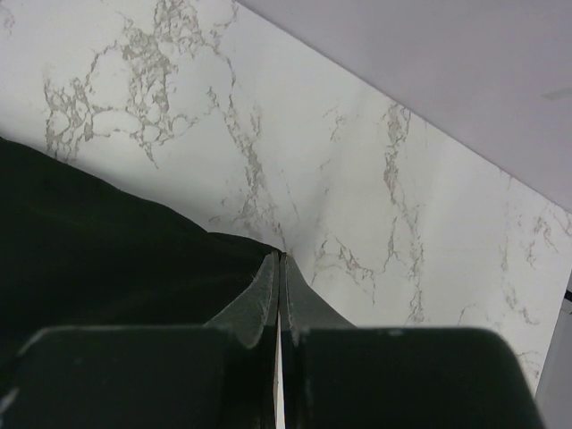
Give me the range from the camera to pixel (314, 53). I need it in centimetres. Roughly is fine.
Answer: Looks like 22 cm.
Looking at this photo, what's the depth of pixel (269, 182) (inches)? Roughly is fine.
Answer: Approximately 8 in.
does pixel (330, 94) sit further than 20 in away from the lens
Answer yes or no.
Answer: No
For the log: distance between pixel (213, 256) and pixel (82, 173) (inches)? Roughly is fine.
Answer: I'd say 3 in.
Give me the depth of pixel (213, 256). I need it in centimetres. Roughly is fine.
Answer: That's 20 cm.
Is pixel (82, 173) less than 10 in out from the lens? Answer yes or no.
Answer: Yes
